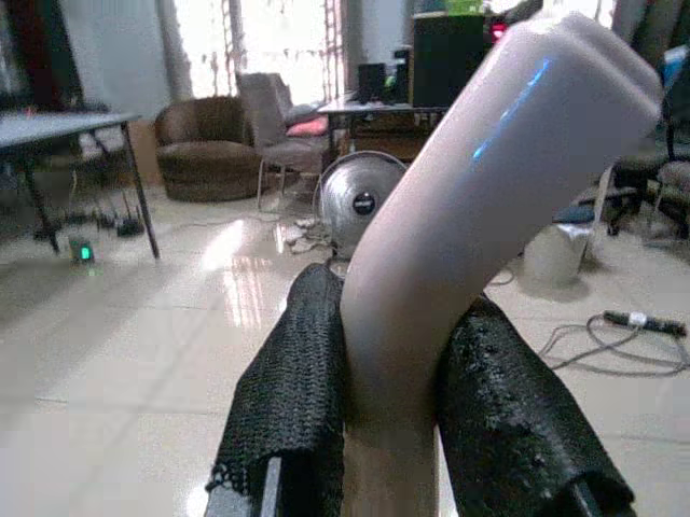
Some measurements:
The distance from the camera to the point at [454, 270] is 0.07 metres.
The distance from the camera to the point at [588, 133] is 0.06 metres.
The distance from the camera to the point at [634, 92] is 0.06 metres.
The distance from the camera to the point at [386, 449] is 0.08 metres.
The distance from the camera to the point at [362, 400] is 0.08 metres.
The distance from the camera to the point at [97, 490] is 0.93 metres.
